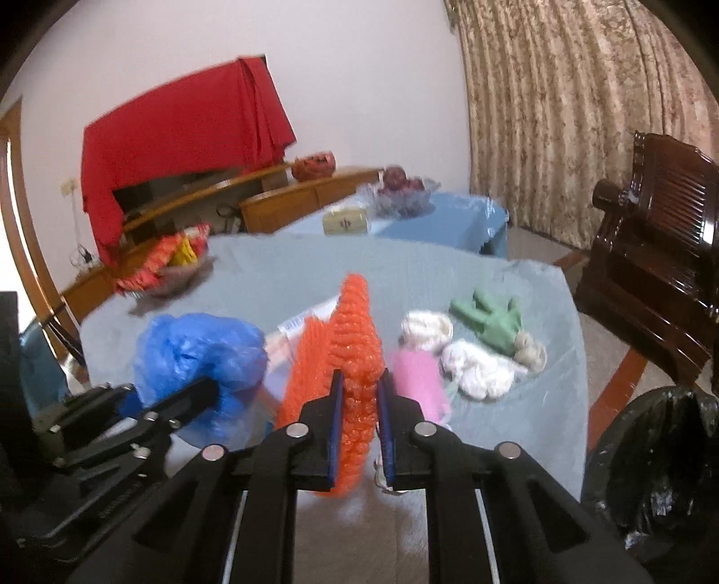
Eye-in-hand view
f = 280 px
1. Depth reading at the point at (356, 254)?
0.582 meters.
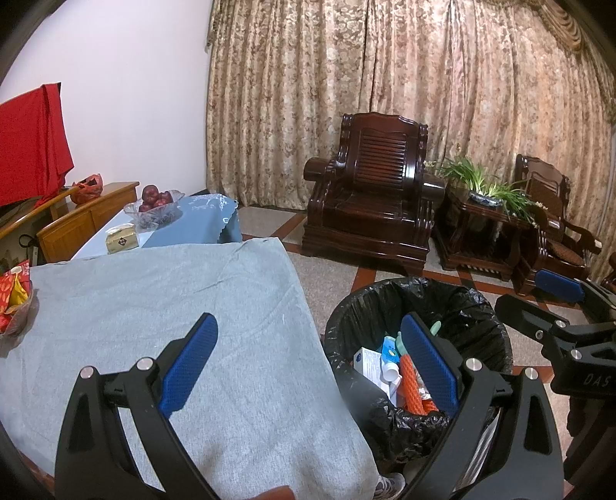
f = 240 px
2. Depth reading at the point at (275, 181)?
2.316 meters.
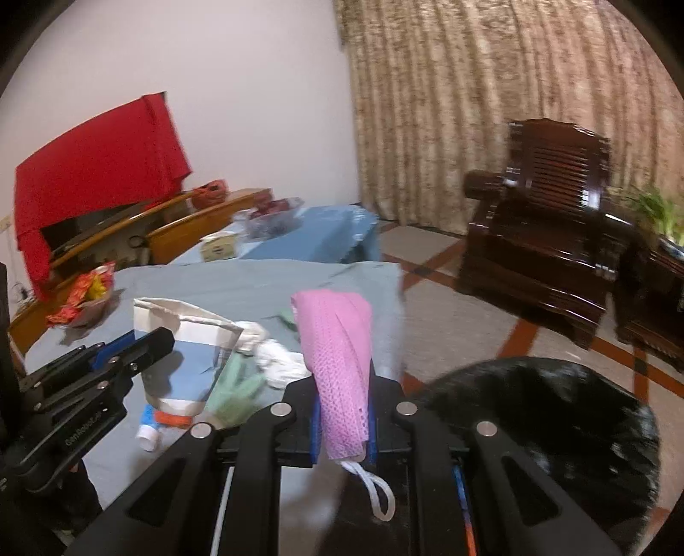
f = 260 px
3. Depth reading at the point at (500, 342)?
0.950 meters.
